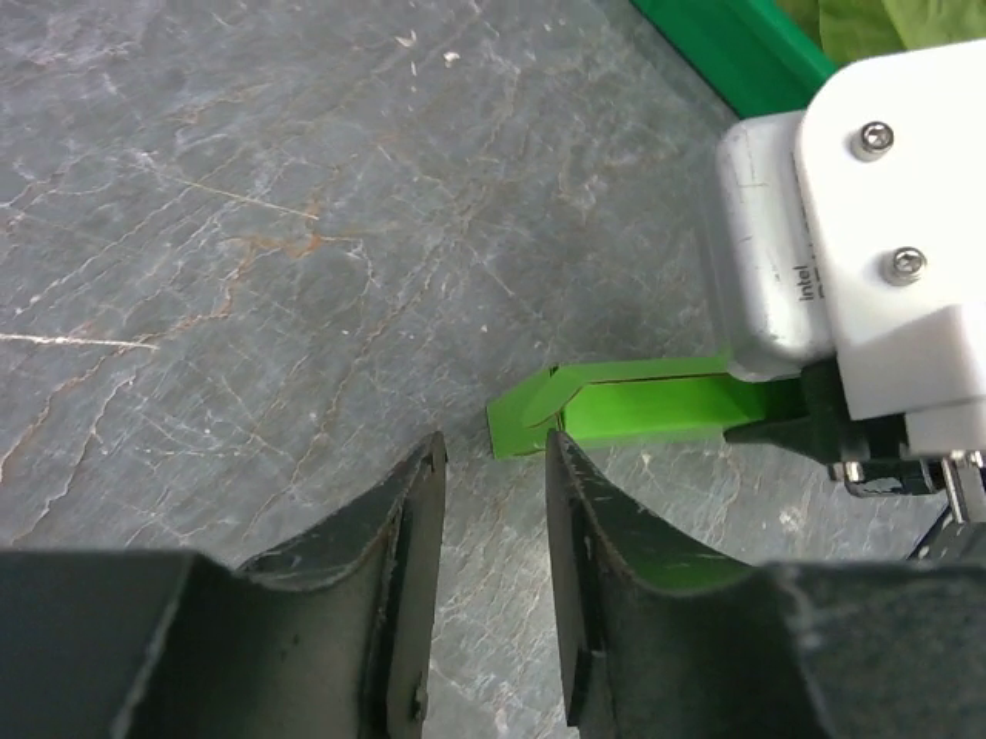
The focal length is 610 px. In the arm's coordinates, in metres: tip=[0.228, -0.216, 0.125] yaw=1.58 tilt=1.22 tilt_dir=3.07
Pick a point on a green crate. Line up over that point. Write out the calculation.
Green crate: pixel (758, 60)
Spot straight below the gripper: (438, 506)
Gap right in the image ~ 0.160 m
Gap up in the image ~ 0.234 m
Image right, in the arm's axes = (cos(yaw), sin(yaw)) = (cos(1.58), sin(1.58)) = (-0.009, 1.000)
Image up, in the arm's axes = (-sin(yaw), cos(yaw)) = (-1.000, -0.009)
Move = gap right * image right + gap up * image up = 0.160 * (-0.009, 1.000) + 0.234 * (-1.000, -0.009) = (-0.235, 0.158) m
Target = tip + move = (0.228, -0.216) + (-0.235, 0.158) = (-0.007, -0.058) m
Distance to move = sqrt((-0.235)**2 + 0.158**2) = 0.283 m
Lined up before the move (within 0.02 m)? 0.283 >= 0.02, so no
